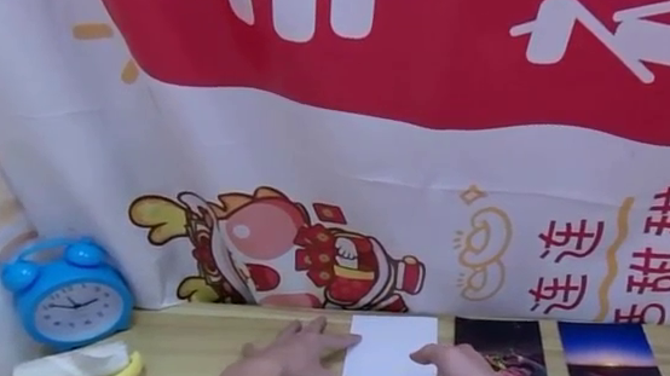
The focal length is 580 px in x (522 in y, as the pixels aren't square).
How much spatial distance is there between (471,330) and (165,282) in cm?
37.7

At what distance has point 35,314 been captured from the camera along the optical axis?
0.651 meters

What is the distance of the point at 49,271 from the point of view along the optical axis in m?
0.657

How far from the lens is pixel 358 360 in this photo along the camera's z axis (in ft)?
2.061

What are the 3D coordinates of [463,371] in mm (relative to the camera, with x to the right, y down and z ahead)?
(100, 160, 431)

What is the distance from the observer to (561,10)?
48.1 cm

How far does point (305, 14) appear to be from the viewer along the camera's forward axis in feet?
1.619

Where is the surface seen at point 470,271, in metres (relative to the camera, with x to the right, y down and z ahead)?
(0.152, 0.103, 0.633)

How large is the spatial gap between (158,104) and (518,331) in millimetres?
466

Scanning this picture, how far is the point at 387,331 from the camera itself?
0.663 m

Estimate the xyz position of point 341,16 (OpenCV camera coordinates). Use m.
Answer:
(0.008, -0.148, 0.495)

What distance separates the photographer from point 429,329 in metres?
0.666

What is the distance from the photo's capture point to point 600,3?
1.568 ft

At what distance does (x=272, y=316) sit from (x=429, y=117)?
0.342 metres

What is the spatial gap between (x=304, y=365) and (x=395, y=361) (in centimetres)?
13.2

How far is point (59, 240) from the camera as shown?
66.4cm
